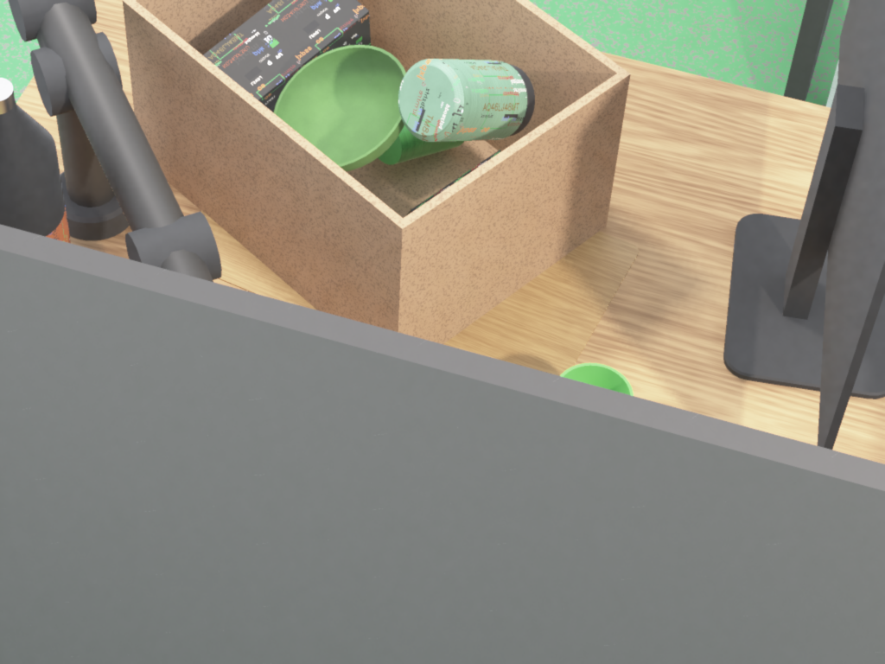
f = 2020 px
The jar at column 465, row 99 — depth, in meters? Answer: I'd say 1.86 m.
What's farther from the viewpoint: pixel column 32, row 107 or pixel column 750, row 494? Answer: Pixel column 32, row 107 is farther.
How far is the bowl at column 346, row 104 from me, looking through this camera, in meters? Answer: That's 2.00 m.
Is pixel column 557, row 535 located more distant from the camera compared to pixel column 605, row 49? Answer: No.
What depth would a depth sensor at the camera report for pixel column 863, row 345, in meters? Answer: Approximately 1.64 m.
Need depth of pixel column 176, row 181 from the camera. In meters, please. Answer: Close to 2.10 m.
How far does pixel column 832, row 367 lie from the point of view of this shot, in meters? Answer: 1.78 m from the camera.
